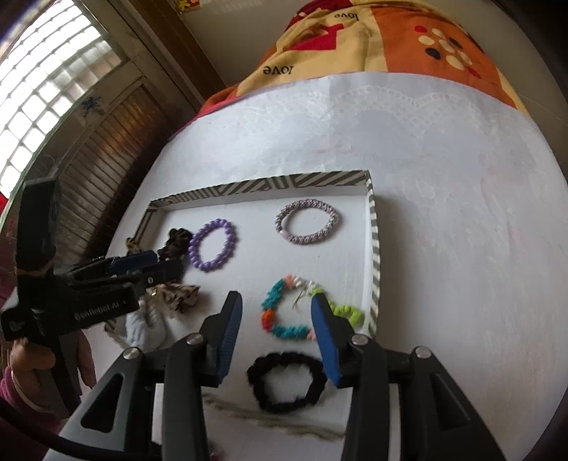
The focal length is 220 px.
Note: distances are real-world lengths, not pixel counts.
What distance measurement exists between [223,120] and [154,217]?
204 mm

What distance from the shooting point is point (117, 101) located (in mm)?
372

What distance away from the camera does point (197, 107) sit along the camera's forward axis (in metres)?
0.608

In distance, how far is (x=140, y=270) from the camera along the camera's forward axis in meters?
0.159

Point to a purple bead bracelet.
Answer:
[212,245]

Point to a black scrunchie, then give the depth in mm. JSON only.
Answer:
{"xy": [284, 383], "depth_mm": 156}

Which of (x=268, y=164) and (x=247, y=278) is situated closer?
(x=247, y=278)

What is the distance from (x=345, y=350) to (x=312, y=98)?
29.6 cm

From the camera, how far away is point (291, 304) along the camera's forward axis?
19.0 cm

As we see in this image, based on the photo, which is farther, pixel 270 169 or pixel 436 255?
pixel 270 169

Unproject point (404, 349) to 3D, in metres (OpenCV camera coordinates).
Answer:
(0.104, 0.086, 0.136)

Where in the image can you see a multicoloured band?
(284, 330)

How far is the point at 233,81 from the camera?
59.9cm

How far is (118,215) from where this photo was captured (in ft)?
1.587

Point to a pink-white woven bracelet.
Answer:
[306,225]

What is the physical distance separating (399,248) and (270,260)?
127mm

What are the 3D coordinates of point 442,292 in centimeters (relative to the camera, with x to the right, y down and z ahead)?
(14.4, 4.3, 14.2)

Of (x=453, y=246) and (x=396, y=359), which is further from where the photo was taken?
(x=453, y=246)

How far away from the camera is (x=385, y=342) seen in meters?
0.146

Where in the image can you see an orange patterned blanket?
(391, 43)

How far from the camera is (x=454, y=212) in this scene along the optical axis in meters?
0.162

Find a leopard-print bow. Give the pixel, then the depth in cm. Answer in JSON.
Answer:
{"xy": [179, 296], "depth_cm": 22.2}

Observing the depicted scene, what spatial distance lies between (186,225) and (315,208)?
0.186 m
